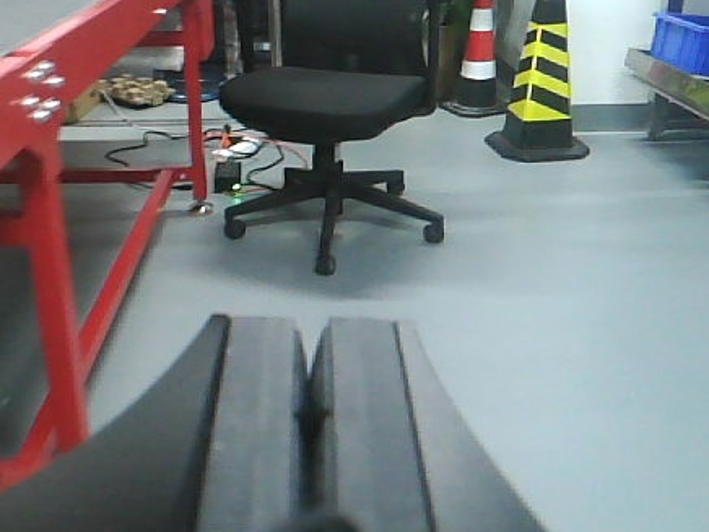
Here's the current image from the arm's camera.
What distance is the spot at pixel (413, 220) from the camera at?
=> The depth is 2.435 m.
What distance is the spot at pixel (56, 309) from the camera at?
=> The depth is 1.081 m.
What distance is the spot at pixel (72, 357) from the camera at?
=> The depth is 1.118 m.
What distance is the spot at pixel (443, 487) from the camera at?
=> The depth is 0.087 m.
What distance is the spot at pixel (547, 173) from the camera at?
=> The depth is 2.783 m.
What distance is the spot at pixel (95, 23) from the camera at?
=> The depth is 1.178 m.
